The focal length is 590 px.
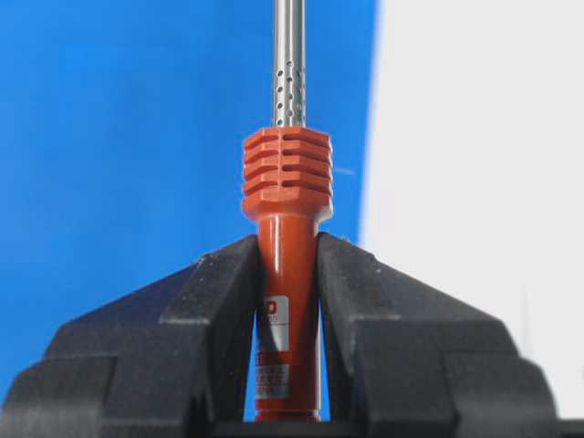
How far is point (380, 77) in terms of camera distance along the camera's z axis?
1.075 feet

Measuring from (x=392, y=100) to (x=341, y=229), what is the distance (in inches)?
3.05

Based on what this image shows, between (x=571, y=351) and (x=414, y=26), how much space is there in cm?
19.1

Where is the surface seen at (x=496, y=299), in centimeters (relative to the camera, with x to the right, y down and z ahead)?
(9.9, 3.4, 27.9)

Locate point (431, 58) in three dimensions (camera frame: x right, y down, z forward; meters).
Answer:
(0.079, -0.093, 0.325)

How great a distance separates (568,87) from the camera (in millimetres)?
300

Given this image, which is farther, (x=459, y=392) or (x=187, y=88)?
(x=187, y=88)

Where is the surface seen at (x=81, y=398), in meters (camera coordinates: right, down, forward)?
(-0.024, 0.020, 0.070)

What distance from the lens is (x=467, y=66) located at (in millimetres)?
319

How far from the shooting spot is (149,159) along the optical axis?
0.314 m

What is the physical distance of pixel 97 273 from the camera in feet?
0.997

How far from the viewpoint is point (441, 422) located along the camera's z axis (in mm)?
68

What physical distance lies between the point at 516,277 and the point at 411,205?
0.200 feet

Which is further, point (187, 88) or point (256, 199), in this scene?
point (187, 88)

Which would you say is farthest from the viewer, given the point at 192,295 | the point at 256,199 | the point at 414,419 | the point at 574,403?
the point at 574,403

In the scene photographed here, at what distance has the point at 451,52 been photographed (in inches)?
12.75

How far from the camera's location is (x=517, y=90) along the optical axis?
308mm

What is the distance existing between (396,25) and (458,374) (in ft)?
0.975

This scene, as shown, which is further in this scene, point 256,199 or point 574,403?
point 574,403

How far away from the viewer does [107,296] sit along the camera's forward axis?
0.302 meters

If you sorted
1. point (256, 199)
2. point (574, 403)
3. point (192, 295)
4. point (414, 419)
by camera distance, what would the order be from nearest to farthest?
point (414, 419) < point (192, 295) < point (256, 199) < point (574, 403)

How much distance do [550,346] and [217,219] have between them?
0.571ft

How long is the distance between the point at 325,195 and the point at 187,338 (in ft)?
0.261
